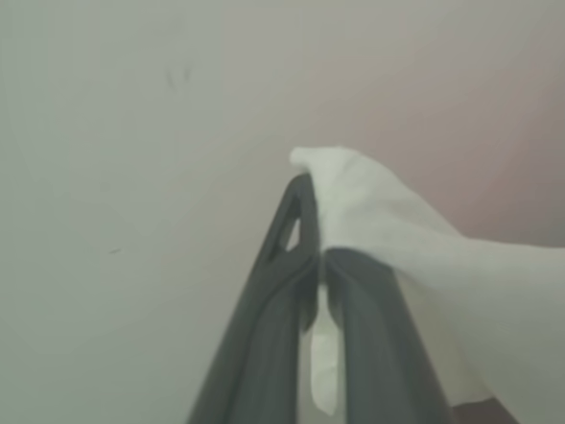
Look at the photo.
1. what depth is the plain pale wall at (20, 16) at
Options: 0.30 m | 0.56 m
0.30 m
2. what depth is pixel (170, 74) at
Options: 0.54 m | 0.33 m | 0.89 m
0.33 m
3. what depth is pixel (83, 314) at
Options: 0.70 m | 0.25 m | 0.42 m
0.42 m
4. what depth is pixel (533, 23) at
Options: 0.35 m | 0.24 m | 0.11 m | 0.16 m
0.35 m
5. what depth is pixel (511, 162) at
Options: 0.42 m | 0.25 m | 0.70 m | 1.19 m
0.42 m
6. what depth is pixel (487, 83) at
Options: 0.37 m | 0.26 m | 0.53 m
0.37 m
